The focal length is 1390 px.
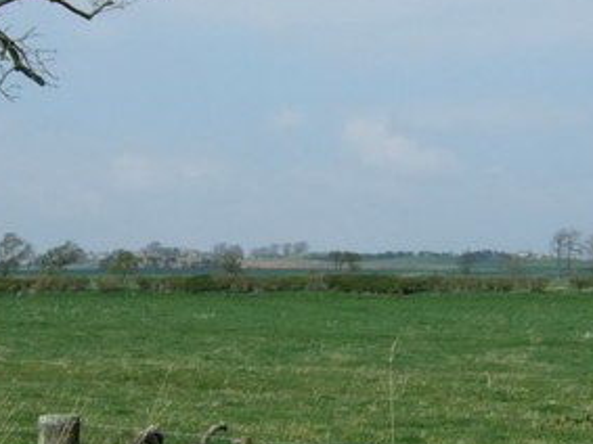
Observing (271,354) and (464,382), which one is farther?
(271,354)

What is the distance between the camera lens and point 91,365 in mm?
32331

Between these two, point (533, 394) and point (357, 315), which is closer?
point (533, 394)

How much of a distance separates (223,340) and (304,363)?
25.7 feet

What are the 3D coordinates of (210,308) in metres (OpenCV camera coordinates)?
(-3.56, 3.61, 57.63)

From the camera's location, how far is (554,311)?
2256 inches

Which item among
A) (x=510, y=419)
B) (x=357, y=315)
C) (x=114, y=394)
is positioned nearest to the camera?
(x=510, y=419)

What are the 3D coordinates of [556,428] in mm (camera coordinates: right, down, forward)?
(3919, 3119, 21109)

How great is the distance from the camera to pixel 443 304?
61435 mm

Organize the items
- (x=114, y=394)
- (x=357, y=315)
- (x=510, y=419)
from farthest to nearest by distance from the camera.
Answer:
1. (x=357, y=315)
2. (x=114, y=394)
3. (x=510, y=419)

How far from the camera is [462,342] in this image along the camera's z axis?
39.9 m

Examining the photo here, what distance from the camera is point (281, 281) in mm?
73025

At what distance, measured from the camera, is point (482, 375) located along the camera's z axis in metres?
29.8

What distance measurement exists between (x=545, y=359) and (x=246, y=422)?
15.1 metres

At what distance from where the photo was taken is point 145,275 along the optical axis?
3038 inches

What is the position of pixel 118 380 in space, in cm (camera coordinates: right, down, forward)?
(-377, 335, 2931)

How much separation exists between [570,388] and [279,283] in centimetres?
4573

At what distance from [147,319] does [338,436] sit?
31737 mm

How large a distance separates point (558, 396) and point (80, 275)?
179ft

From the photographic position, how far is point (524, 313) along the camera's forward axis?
55405mm

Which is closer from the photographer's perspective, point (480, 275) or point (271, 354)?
point (271, 354)

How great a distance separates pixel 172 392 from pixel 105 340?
49.0ft

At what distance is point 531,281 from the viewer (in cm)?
7562
